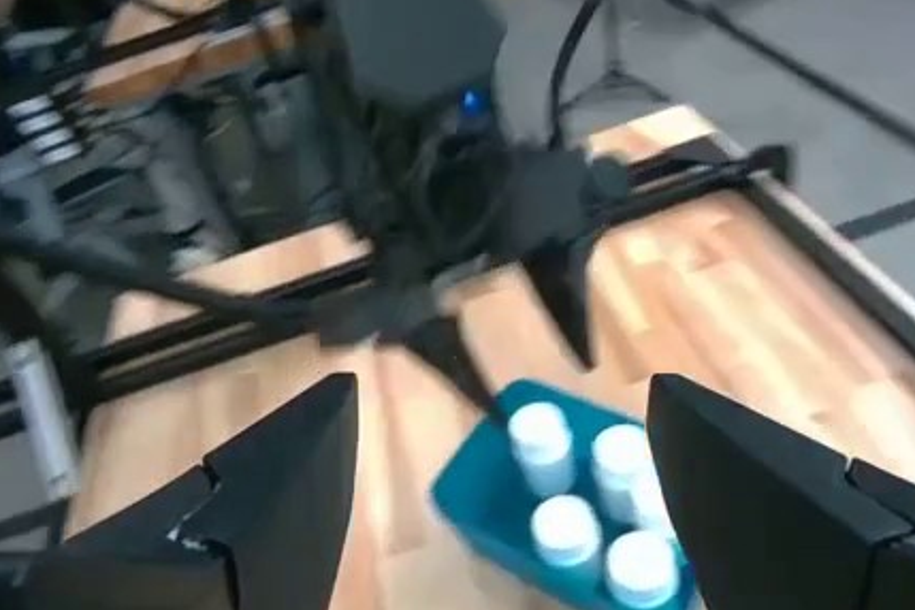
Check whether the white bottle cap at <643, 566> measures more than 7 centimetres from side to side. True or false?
False.
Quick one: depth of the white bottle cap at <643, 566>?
407 millimetres.
